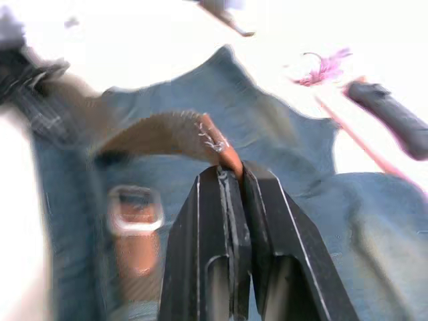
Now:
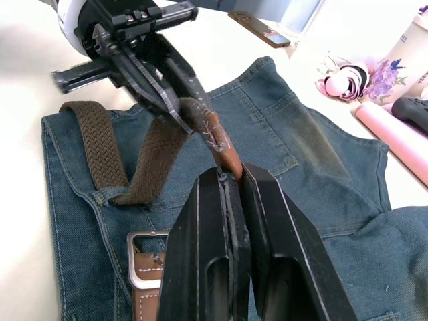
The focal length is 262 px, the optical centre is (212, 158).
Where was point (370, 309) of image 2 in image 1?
hidden
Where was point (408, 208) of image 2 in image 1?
[350, 174]
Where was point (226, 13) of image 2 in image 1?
[194, 3]
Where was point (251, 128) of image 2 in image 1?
[217, 109]
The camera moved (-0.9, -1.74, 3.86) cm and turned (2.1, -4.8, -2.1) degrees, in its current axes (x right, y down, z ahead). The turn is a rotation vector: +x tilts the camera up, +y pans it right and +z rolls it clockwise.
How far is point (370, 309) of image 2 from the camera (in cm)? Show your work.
Match in image 1: hidden, so can't triangulate
Depth by eye ≈ 20.6 cm
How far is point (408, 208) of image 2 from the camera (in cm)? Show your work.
Match in image 1: (350, 174)
Lens distortion: too large to triangulate
Depth by eye ≈ 29.5 cm
